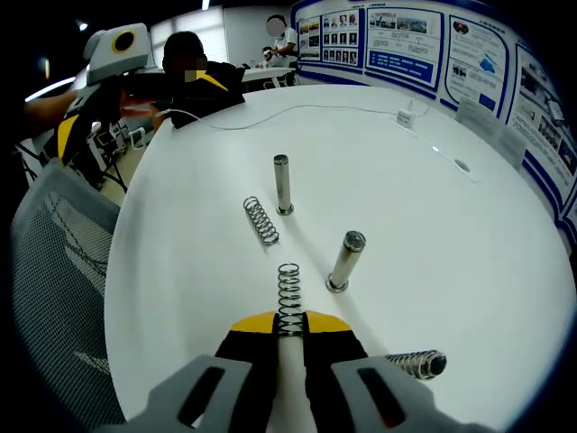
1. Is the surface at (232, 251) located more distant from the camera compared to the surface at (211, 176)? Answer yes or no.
No.
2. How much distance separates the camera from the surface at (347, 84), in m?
About 2.410 meters.
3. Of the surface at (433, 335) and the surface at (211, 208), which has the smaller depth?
The surface at (433, 335).
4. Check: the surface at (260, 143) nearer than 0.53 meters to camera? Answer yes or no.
Yes.
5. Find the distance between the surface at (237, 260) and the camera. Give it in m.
About 0.149 meters.
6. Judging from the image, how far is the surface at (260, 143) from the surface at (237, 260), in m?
About 0.202 meters.
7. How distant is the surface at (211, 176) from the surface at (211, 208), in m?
About 0.064 meters.
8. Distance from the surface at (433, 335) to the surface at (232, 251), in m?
About 0.181 meters.
